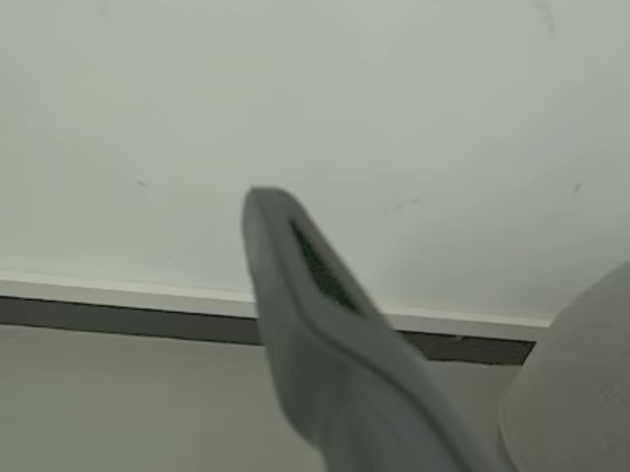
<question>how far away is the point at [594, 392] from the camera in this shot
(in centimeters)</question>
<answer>Approximately 69.4cm</answer>
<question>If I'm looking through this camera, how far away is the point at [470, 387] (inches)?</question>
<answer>Approximately 38.7in</answer>
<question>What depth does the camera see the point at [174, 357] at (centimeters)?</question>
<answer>Approximately 86.5cm</answer>
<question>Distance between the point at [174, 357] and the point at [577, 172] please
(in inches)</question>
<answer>Approximately 18.9in</answer>
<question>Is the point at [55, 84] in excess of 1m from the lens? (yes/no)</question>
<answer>No</answer>
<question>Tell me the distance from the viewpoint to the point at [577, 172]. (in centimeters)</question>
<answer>Approximately 94.0cm</answer>
